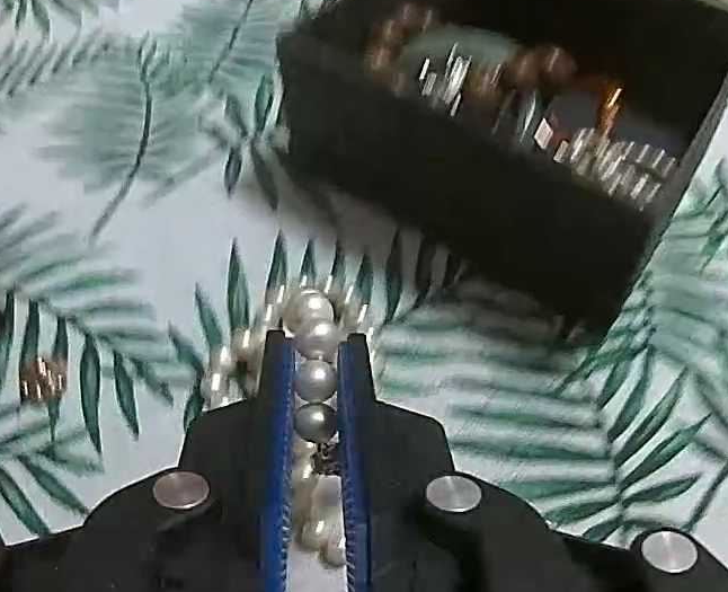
Q1. The spot at 97,138 and the spot at 175,568: which of them is farther from the lens? Answer in JSON.
A1. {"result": "spot at 97,138"}

Q2. What distance is the spot at 156,565 from the camera at in millimetres? Answer in JSON.
A2. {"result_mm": 72}

Q3. What's the camera depth reading for the spot at 379,193 in millimetres? Answer in JSON.
A3. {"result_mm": 225}

Q4. Estimate the camera's range to the spot at 99,571. [millimetres] Answer in JSON.
A4. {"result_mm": 69}

Q5. depth check: the spot at 480,298 beyond the spot at 151,169? Answer in JSON.
A5. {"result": false}

Q6. How long would a straight line from the spot at 151,169 to the spot at 156,565 be in millimetres? Answer in JSON.
A6. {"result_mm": 203}

Q7. How far is it from the spot at 99,571 over to the spot at 379,193 in millimetres? Answer in JSON.
A7. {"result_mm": 173}

